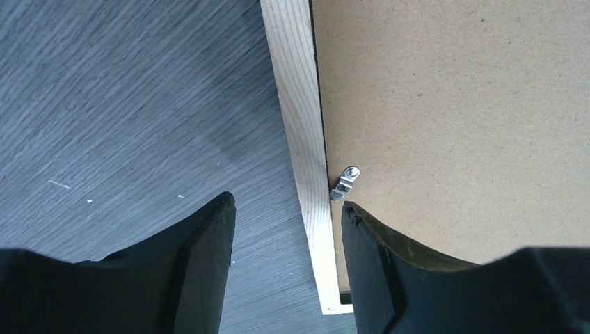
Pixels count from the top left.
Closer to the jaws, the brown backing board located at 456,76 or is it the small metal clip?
the small metal clip

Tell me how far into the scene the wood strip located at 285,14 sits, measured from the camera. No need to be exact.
approximately 94 mm

